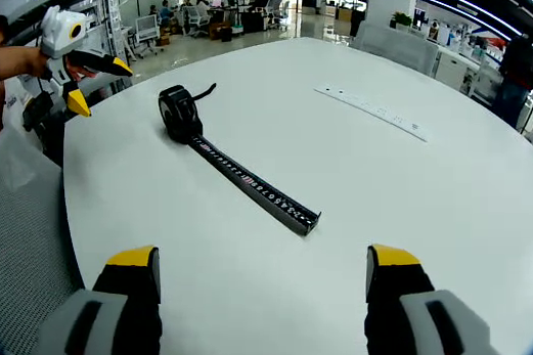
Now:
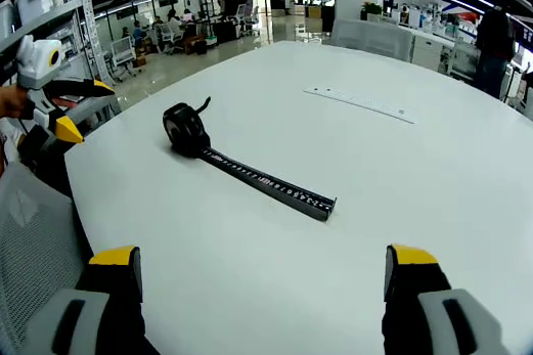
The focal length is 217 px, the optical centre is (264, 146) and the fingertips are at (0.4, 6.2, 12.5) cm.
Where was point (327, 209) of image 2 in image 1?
[308, 223]
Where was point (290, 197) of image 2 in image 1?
[270, 203]
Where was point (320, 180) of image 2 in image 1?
[309, 189]
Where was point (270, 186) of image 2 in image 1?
[252, 187]
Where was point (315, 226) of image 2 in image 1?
[293, 240]
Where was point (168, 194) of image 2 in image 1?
[149, 178]
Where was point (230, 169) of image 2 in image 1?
[216, 161]
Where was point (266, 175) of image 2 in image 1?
[251, 174]
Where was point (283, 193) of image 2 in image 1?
[265, 198]
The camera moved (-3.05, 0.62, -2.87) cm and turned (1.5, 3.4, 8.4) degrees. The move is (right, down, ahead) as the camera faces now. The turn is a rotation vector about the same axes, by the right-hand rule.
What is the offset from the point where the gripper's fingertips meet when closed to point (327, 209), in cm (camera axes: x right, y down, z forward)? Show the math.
Match in image 1: (308, 223)
Lens distortion: small
Corrected for the turn = (308, 223) rotated by (-1.5, -3.4, -8.4) degrees = (306, 222)
Shift in x = 306 − 327 = -21 px
Pixels from centre = 306 − 264 = 42 px
Depth = (focal length × move right − pixels from centre × move ahead) ÷ shift = (217 × (-3.05) − 42 × (-2.87)) ÷ (-21) = (-661.85 − (-120.54)) ÷ (-21) = -541.31 ÷ (-21) = 25.8 cm
Right of the camera ≈ 8.0 cm
Down from the camera ≈ 7.9 cm
Offset = (right, down, depth) − fingertips = (8.0, 7.9, 25.8) − (0.4, 6.2, 12.5) = (7.6, 1.7, 13.3) cm
Would the fingertips close on that exact spot? no
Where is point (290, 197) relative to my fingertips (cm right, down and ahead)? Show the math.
Match in image 1: (270, 203)
Lens distortion: small
Corrected for the turn = (270, 203) rotated by (-1.5, -3.4, -8.4) degrees = (266, 208)
Shift in x = 266 − 290 = -24 px
Pixels from centre = 266 − 264 = 2 px
Depth = (focal length × move right − pixels from centre × move ahead) ÷ shift = (217 × (-3.05) − 2 × (-2.87)) ÷ (-24) = (-661.85 − (-5.74)) ÷ (-24) = -656.11 ÷ (-24) = 27.3 cm
Right of the camera ≈ 3.3 cm
Down from the camera ≈ 6.6 cm
Offset = (right, down, depth) − fingertips = (3.3, 6.6, 27.3) − (0.4, 6.2, 12.5) = (2.9, 0.4, 14.8) cm
Would the fingertips close on that exact spot? no
